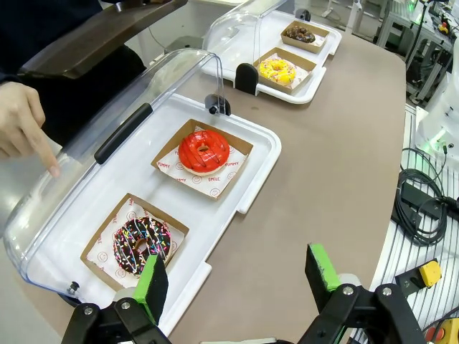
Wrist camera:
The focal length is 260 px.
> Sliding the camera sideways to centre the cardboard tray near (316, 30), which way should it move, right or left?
right
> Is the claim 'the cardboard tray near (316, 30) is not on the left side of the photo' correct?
yes
